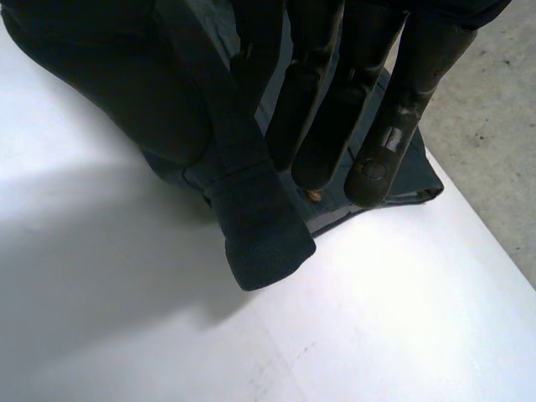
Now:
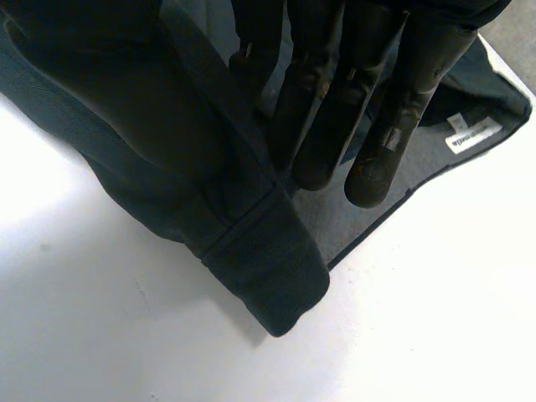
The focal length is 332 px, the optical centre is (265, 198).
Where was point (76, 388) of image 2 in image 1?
out of view
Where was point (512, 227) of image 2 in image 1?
[405, 311]
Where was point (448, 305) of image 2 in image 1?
out of view
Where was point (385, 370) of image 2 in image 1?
out of view
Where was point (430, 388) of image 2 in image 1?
out of view
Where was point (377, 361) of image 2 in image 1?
out of view
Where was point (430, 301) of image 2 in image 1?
out of view
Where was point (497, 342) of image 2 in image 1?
out of view
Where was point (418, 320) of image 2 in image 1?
out of view
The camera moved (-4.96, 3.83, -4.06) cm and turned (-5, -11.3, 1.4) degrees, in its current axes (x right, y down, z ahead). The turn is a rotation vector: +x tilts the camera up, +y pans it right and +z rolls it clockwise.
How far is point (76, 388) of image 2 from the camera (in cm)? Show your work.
Same point in image 1: out of view, so can't triangulate
Depth ≈ 9.7 cm
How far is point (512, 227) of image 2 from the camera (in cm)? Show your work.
Same point in image 1: (405, 311)
Lens distortion: small
Without the rotation = (405, 311) rotated by (5, 11.3, -1.4) degrees = (488, 286)
Shift in y = 286 − 227 = 59 px
Pixels from centre = 286 − 198 = 88 px
Depth = (focal length × move down − pixels from centre × move ahead) / shift = (332 × 3.83 − 88 × (-4.06)) / 59 = (1271.56 − (-357.28)) / 59 = 1628.84 / 59 = 27.6 cm
